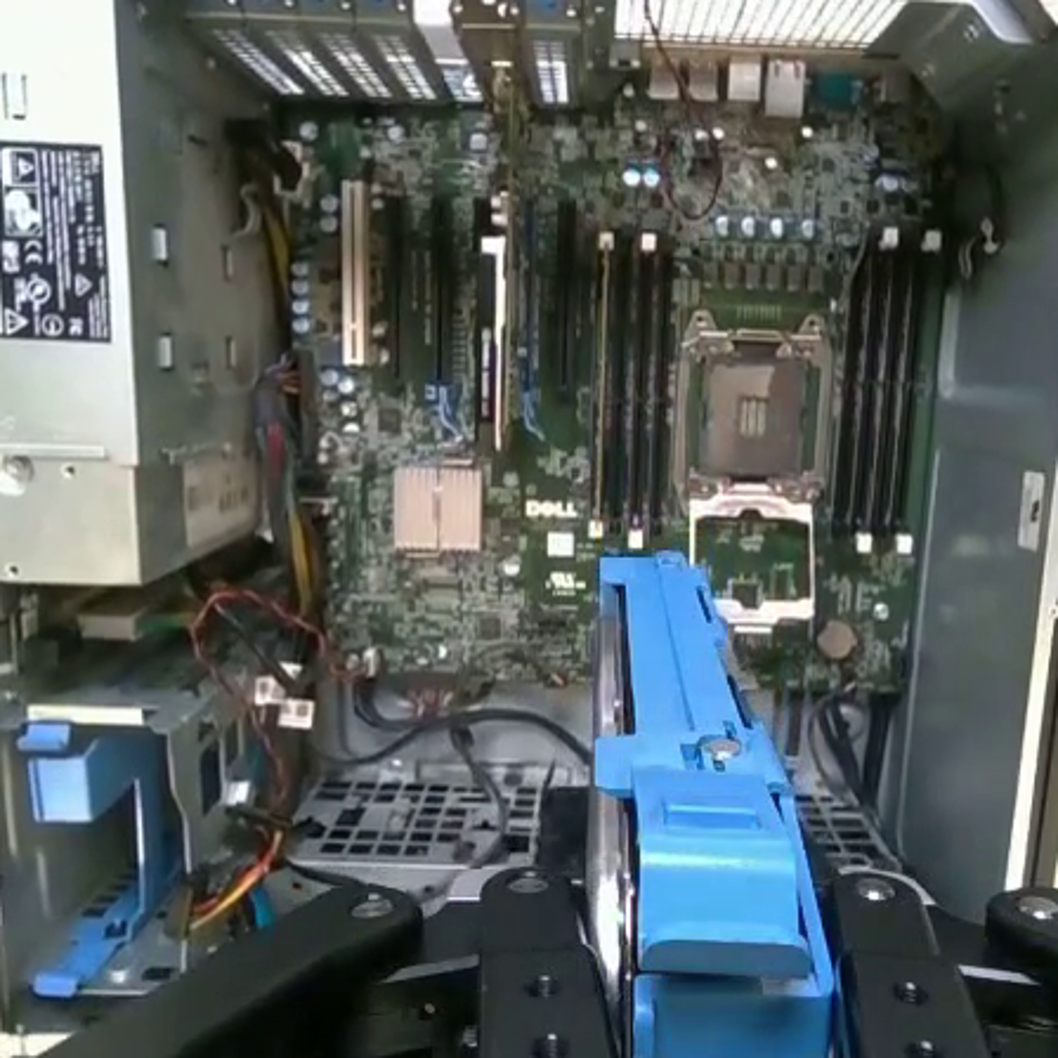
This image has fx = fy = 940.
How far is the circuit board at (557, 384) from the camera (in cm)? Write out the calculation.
Physical size ≈ 31.4 cm
Edge pixels: (308, 384), (926, 384)
Size in pixels = 926 − 308 = 618 px
Depth = focal length × physical size ÷ size in pixels = 940 × 31.4 ÷ 618 = 47.8 cm
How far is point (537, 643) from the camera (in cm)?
50.1
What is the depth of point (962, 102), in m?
0.400
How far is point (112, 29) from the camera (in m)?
0.304
